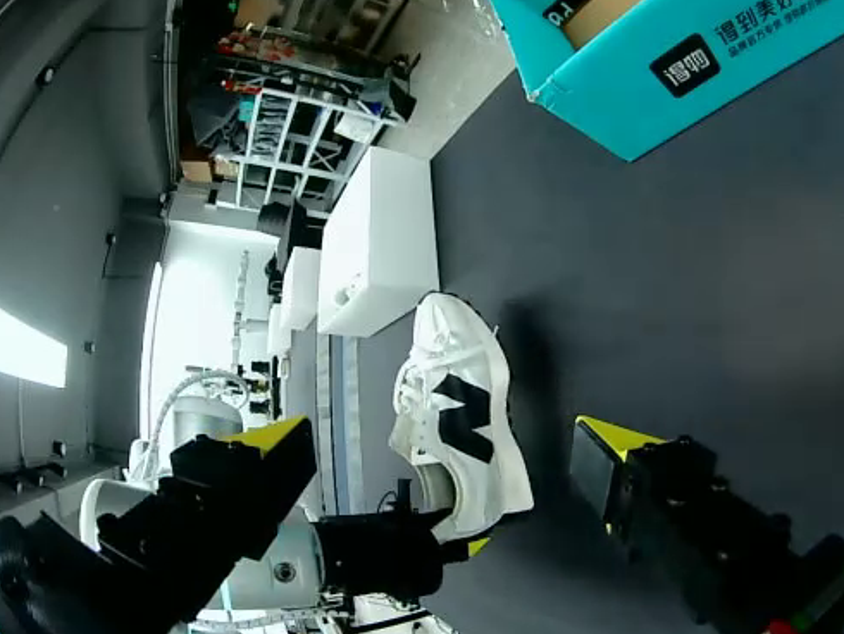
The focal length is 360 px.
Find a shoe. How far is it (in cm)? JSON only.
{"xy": [450, 431], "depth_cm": 34.5}
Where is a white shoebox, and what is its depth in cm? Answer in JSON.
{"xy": [378, 264], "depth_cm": 60.1}
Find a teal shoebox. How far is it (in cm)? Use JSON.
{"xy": [684, 73], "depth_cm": 21.3}
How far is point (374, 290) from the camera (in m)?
0.62
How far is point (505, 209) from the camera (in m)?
0.52
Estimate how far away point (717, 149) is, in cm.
25.1
